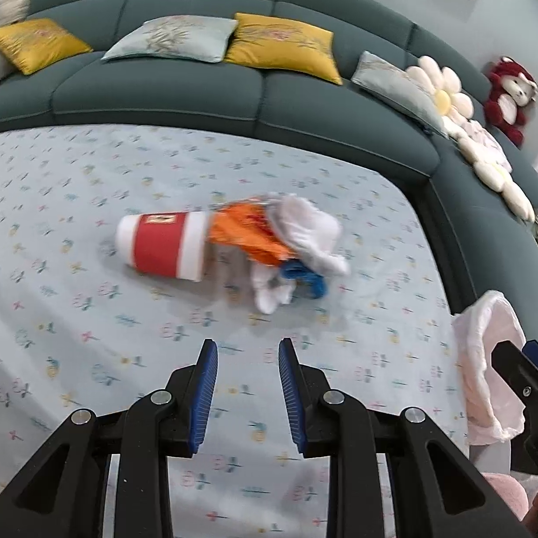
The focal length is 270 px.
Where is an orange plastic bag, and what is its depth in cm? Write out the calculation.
Pixel: (240, 224)
Endpoints: (215, 214), (285, 244)
Span in pixels = sqrt((285 - 215)^2 + (244 - 214)^2) = 76 px
Actual span: about 7.2 cm
Depth = focal length * actual span / span in pixels = 270 * 7.2 / 76 = 25.6 cm
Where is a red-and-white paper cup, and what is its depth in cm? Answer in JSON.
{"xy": [158, 244], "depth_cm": 24.5}
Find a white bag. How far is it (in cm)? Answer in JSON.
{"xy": [475, 335], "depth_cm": 28.0}
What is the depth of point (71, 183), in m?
0.306
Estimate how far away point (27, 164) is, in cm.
30.9
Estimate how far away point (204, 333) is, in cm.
24.9
